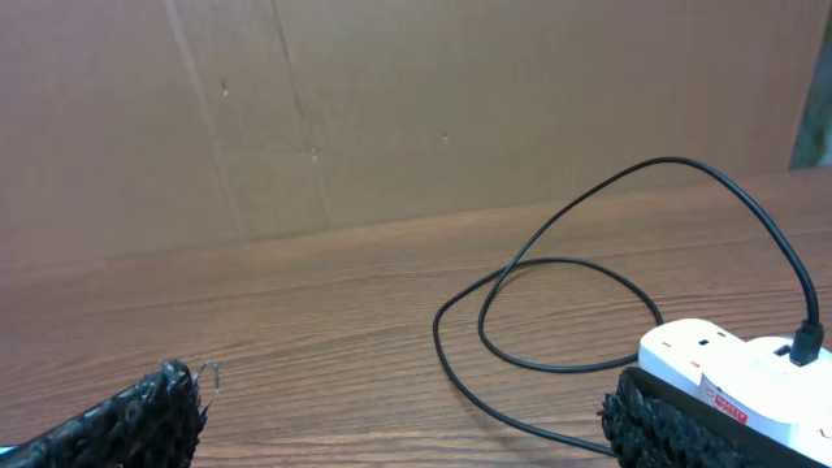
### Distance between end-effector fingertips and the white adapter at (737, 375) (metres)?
0.245 m from the fingertips.

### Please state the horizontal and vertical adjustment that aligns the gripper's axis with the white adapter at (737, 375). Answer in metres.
Shift 0.188 m to the right and 0.105 m down.

